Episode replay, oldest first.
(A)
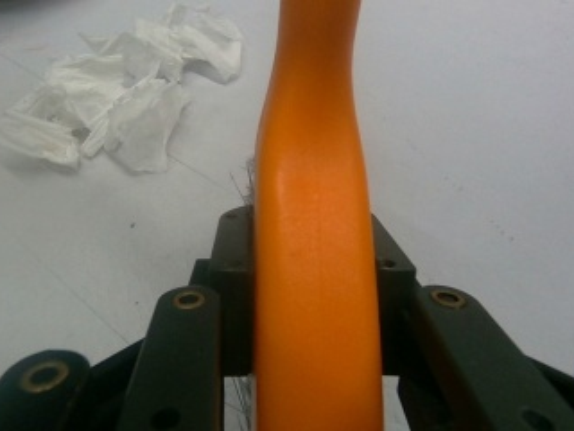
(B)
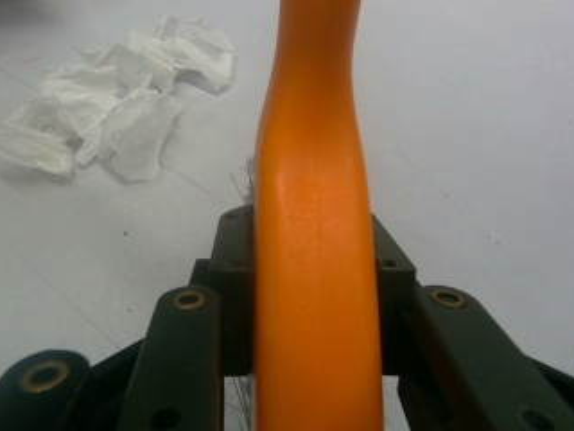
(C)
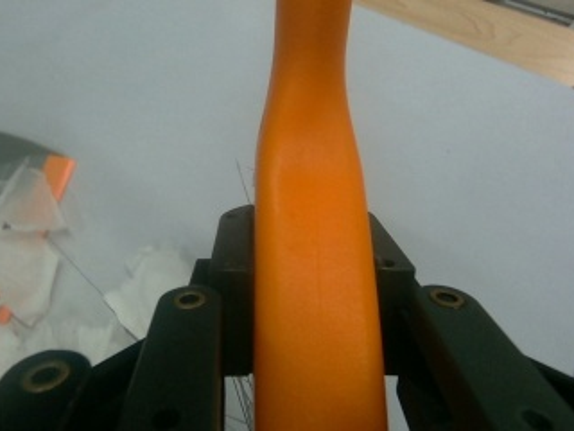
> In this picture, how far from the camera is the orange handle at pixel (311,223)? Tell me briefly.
Roughly 8.0 cm from the viewpoint.
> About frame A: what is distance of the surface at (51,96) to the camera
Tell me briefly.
Approximately 22.3 cm.
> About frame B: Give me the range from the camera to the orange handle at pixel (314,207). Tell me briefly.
The camera is 8.0 cm from the orange handle at pixel (314,207).
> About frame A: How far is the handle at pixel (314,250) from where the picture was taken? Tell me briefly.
Roughly 7.6 cm.
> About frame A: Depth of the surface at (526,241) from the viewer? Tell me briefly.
Approximately 19.7 cm.
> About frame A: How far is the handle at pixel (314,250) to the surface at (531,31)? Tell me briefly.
Just about 29.7 cm.
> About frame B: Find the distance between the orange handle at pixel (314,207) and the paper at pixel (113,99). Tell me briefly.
I'd say 21.8 cm.
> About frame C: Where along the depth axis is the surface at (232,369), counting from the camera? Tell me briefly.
Around 7.8 cm.
